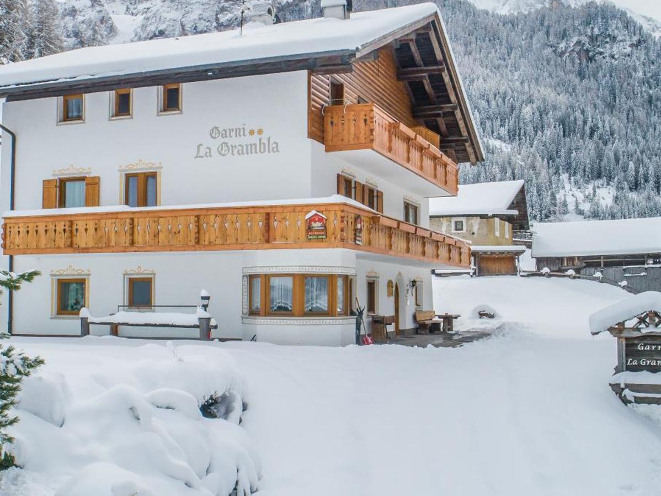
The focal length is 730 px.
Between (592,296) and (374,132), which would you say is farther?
(592,296)

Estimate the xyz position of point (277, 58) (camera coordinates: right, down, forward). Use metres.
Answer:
(-1.44, -5.12, 19.72)

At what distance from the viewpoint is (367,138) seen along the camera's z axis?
71.7 feet

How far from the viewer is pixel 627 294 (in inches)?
2089

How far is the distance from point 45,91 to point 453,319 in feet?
65.0

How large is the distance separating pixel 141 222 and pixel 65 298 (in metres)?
4.28

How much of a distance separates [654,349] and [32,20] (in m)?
70.2

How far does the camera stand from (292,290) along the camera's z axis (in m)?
20.6

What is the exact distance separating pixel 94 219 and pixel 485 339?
44.7 feet

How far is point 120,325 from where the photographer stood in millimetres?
21075

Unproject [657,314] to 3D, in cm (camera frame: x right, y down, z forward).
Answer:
(746, 151, 1680)

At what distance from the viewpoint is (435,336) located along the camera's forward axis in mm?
26416

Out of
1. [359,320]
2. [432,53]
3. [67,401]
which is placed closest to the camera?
[67,401]

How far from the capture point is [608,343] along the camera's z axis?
1022 inches

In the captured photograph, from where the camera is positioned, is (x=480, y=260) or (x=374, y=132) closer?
(x=374, y=132)

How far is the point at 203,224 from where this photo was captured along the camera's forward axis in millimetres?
20470

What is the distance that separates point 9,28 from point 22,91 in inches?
1699

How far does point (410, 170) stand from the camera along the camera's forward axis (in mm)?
26881

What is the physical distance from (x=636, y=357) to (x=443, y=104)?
1705 centimetres

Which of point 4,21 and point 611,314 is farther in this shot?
point 4,21

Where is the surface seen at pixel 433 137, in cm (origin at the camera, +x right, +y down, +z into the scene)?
(444, -478, 3156)

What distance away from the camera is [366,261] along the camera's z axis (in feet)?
82.3

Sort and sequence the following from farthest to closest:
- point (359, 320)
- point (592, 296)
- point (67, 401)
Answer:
point (592, 296) > point (359, 320) > point (67, 401)
